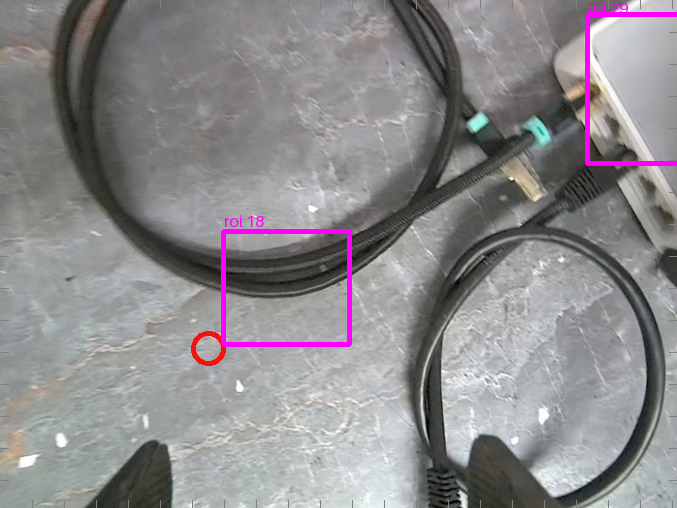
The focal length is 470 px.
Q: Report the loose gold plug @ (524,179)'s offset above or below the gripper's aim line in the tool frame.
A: up by 5 mm
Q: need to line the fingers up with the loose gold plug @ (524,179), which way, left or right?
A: right
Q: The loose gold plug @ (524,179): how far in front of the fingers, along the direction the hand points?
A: approximately 126 mm
